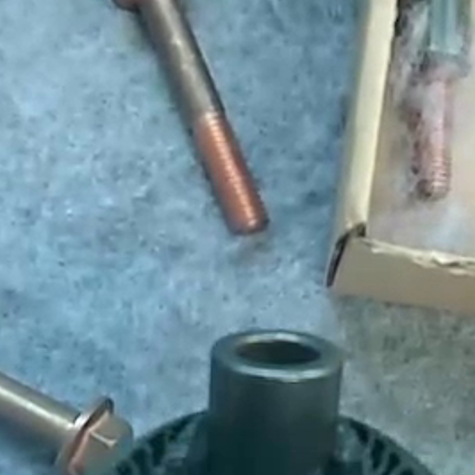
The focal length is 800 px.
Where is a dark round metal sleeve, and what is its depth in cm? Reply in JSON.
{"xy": [275, 379], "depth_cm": 10.9}
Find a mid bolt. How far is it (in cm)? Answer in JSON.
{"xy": [88, 438], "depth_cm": 17.0}
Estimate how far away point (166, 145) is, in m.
0.198
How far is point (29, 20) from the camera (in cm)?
20.3
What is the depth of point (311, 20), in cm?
20.8
